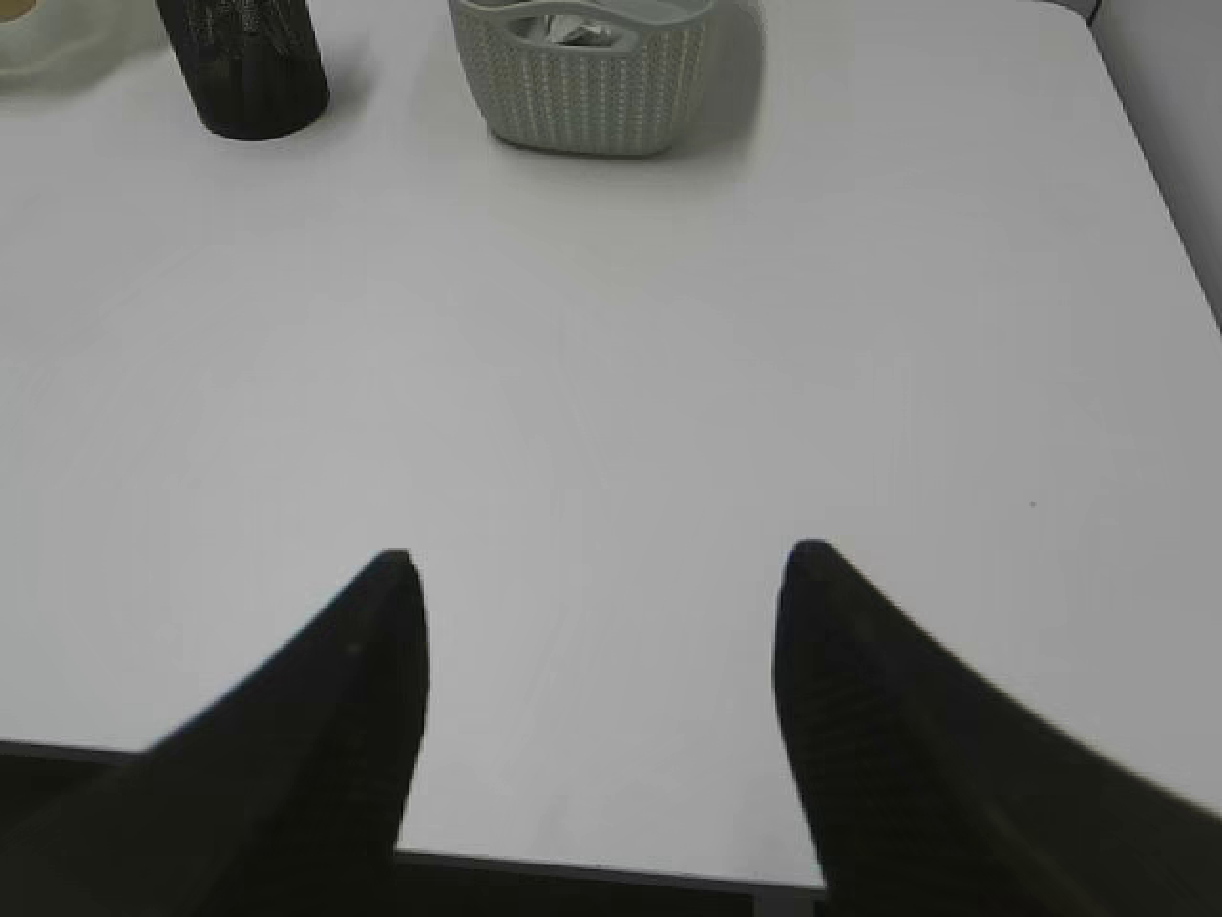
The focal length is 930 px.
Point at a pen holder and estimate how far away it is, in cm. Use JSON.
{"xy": [249, 52], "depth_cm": 51.1}
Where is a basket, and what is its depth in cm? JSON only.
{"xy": [625, 96], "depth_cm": 49.2}
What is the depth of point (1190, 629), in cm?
35.3
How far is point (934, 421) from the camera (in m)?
0.414
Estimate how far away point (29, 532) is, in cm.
37.7
